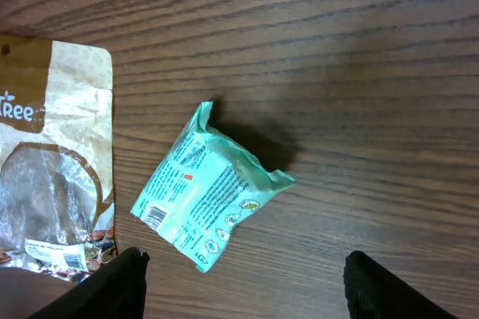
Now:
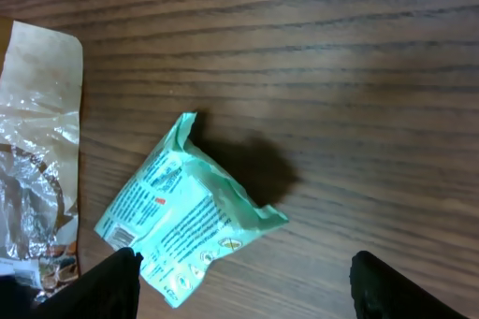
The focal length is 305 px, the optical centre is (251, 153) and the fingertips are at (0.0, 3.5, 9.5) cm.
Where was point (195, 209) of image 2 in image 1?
[218, 179]
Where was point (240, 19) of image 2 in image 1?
[242, 21]
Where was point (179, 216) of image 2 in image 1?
[205, 188]
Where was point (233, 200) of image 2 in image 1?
[249, 168]
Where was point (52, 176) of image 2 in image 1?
[92, 169]
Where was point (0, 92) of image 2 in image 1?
[46, 100]
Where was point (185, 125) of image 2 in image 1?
[205, 112]
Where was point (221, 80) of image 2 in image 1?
[230, 73]
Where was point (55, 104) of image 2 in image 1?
[91, 106]
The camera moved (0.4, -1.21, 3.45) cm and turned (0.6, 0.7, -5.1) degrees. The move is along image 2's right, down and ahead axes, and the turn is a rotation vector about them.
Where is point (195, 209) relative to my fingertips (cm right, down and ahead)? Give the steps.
In image 1: (218, 179)
Lens distortion: small
Without the rotation = (218, 179) rotated by (-0.6, -0.7, 5.1) degrees = (212, 179)
Parallax in y = 179 − 209 = -30 px
Pixels from centre = 179 − 153 = 26 px
Depth = (focal length × move down − pixels from centre × move ahead) ÷ parallax = (305 × (-1.21) − 26 × 3.45) ÷ (-30) = (-369.05 − 89.7) ÷ (-30) = -458.75 ÷ (-30) = 15.3 cm
Right of the camera = (x − centre x) × depth ÷ focal length = (195 − 251) × 15.3 ÷ 305 = -2.8 cm
Down from the camera = (y − centre y) × depth ÷ focal length = (209 − 153) × 15.3 ÷ 305 = 2.8 cm
From the fingertips = (right, down, depth) − fingertips = (-2.8, 2.8, 15.3) − (0.0, 3.5, 9.5) = (-2.8, -0.7, 5.8) cm
Between the fingers? no
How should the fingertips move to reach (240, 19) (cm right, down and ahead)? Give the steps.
In image 1: (242, 21)
Lens distortion: small, but the point shifts too little to triangulate reliably
Depth by eye ≈ 13.9 cm
Right of the camera = (x − centre x) × depth ÷ focal length = (240 − 251) × 13.9 ÷ 305 = -0.5 cm
Down from the camera = (y − centre y) × depth ÷ focal length = (19 − 153) × 13.9 ÷ 305 = -6.1 cm
From the fingertips = (right, down, depth) − fingertips = (-0.5, -6.1, 13.9) − (0.0, 3.5, 9.5) = (-0.5, -9.6, 4.4) cm
Between the fingers? no
